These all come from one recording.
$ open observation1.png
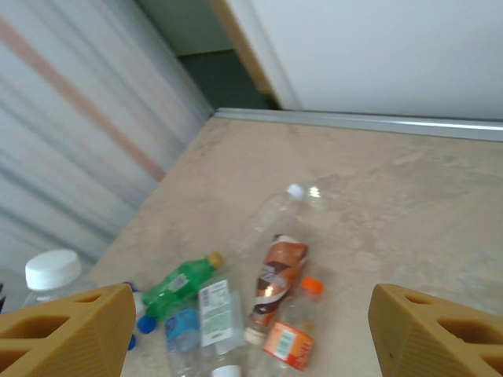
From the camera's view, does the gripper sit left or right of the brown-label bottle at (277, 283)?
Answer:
Left
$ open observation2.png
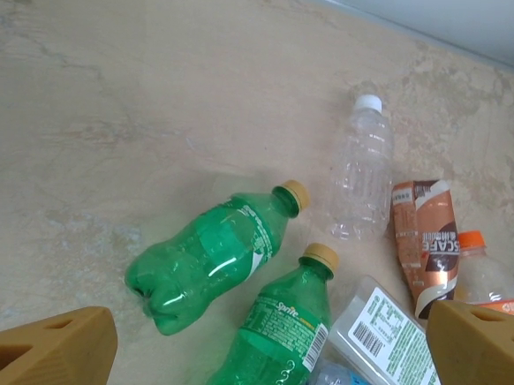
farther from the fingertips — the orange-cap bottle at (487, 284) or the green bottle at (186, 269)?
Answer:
The orange-cap bottle
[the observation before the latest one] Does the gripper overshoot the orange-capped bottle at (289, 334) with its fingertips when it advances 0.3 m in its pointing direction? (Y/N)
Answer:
Y
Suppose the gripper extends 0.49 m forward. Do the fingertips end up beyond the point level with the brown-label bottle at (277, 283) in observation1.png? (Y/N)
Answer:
Y
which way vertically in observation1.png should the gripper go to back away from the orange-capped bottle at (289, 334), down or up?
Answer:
Up
